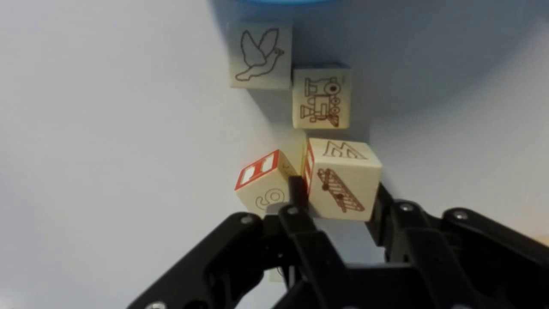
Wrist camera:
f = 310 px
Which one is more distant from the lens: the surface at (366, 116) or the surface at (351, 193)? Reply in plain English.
Ranking the surface at (366, 116) and the surface at (351, 193) by depth, the farther comes out as the surface at (366, 116).
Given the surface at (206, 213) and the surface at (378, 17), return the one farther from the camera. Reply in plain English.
For the surface at (206, 213) versus the surface at (378, 17), the deeper object is the surface at (206, 213).
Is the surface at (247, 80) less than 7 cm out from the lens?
no
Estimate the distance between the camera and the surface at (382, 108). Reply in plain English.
As far as I can tell, the surface at (382, 108) is 18.6 cm from the camera.
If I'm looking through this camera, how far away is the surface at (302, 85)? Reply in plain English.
Relative to the camera, the surface at (302, 85) sits at a depth of 15.5 cm.
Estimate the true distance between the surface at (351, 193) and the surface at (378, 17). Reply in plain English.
The segment joining the surface at (351, 193) and the surface at (378, 17) has a length of 9.5 cm.
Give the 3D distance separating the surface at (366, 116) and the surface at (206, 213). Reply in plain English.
The estimated distance from the surface at (206, 213) to the surface at (366, 116) is 12.7 cm.
